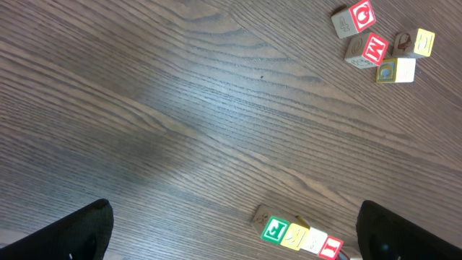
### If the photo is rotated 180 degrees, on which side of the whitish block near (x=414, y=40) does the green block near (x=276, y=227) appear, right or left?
right

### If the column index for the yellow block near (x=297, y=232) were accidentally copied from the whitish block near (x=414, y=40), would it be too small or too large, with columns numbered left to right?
too large

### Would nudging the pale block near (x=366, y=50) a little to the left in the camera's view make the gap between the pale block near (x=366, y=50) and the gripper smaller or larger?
smaller

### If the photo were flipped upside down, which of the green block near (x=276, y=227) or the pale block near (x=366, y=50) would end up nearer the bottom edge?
the pale block

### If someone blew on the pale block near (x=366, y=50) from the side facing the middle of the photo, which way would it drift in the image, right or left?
right

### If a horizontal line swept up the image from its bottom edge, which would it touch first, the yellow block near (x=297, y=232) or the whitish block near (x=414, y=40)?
the yellow block

